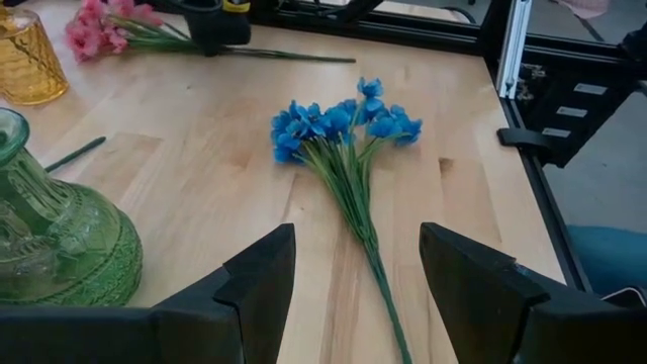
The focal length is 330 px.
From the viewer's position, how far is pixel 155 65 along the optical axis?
42.7 centimetres

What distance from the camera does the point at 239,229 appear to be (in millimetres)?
270

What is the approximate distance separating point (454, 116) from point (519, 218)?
0.15m

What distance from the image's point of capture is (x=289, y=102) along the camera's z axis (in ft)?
1.29

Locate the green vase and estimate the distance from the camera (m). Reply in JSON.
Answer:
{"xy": [61, 238], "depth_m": 0.164}

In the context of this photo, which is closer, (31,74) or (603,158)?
(31,74)

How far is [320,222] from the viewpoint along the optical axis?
28.1 cm

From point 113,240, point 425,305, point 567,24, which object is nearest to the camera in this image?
point 113,240

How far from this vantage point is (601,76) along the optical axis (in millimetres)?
501

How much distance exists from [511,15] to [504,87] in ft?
0.34

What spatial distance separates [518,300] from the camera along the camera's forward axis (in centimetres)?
5.9

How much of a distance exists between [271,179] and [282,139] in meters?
0.04

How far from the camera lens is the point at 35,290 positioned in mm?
165

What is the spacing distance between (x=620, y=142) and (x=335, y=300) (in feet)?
7.69

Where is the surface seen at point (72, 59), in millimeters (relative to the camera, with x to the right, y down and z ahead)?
(-330, -164, 420)

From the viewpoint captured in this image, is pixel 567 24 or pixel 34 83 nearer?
pixel 34 83

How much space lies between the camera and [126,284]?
20.5cm

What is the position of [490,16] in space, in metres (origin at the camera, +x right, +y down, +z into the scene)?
(0.243, -0.249, 0.479)
